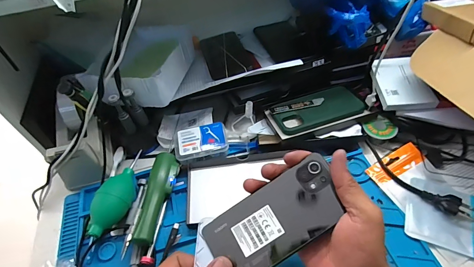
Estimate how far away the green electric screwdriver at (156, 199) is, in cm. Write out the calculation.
Opposite edges: (171, 153), (136, 244)
Real span parallel to the image plane ≈ 14.3 cm
Span in pixels = sqrt((171 - 136)^2 + (244 - 153)^2) = 97 px
Focal length ≈ 290 px
Depth = focal length * real span / span in pixels = 290 * 14.3 / 97 = 42.8 cm
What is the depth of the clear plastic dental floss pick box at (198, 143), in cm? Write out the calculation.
Opposite edges: (174, 149), (227, 137)
Real span parallel to the image plane ≈ 8.8 cm
Span in pixels = sqrt((227 - 174)^2 + (149 - 137)^2) = 54 px
Depth = focal length * real span / span in pixels = 290 * 8.8 / 54 = 47.3 cm
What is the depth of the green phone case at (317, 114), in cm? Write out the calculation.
Opposite edges: (275, 123), (358, 97)
Real span parallel to the image plane ≈ 14.9 cm
Span in pixels = sqrt((358 - 275)^2 + (123 - 97)^2) = 87 px
Depth = focal length * real span / span in pixels = 290 * 14.9 / 87 = 49.7 cm
